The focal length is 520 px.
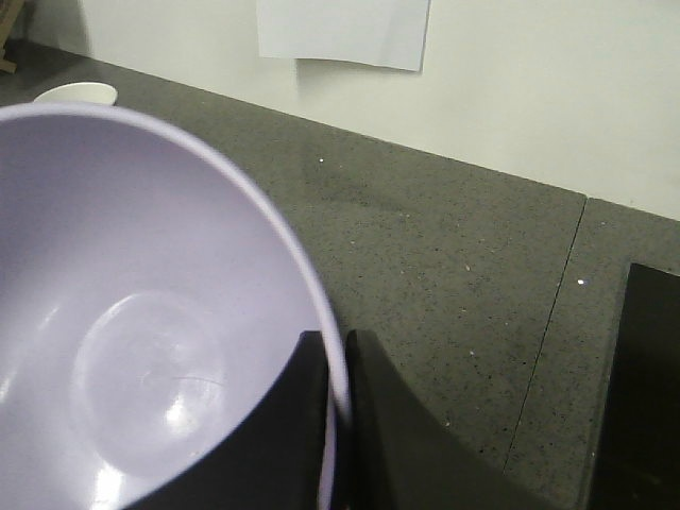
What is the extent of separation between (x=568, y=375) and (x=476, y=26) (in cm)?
39.0

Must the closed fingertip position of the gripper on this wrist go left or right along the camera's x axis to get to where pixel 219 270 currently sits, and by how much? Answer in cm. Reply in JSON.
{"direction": "left", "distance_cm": 3.5}

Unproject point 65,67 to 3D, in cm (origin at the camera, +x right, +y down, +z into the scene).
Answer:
(-48.8, -30.4, 95.7)

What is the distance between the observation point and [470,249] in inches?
23.36

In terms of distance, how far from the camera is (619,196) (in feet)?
2.131

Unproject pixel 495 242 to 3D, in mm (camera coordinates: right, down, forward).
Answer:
(180, 7, 601)

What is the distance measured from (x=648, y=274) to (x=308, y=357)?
570 millimetres

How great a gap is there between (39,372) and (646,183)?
0.657m

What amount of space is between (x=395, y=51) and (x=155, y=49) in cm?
44.2

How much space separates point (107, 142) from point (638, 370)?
0.493 m

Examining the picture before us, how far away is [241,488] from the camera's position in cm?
6.1

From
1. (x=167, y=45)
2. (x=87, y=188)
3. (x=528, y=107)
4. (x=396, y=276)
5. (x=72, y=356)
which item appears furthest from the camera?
(x=167, y=45)

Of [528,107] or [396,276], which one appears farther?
[528,107]

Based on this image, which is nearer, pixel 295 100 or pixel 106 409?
pixel 106 409

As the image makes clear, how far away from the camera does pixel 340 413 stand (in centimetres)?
9.8

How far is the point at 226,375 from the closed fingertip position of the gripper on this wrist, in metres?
0.054

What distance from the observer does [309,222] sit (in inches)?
24.80

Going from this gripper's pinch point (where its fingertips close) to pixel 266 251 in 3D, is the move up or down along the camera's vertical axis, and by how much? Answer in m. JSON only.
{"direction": "up", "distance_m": 0.026}

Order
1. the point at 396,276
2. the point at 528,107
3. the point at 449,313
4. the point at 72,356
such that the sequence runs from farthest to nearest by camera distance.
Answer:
the point at 528,107
the point at 396,276
the point at 449,313
the point at 72,356

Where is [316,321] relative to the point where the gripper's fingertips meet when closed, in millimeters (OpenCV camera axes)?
(-6, -8, 15)

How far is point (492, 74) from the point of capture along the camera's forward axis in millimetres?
630

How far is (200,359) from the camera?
0.539 ft

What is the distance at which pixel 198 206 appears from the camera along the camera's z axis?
0.146 m

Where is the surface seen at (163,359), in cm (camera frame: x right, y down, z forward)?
(-5.4, 3.9, 16.6)

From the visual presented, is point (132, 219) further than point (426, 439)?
Yes

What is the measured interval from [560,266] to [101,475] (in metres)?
0.521

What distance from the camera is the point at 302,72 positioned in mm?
764
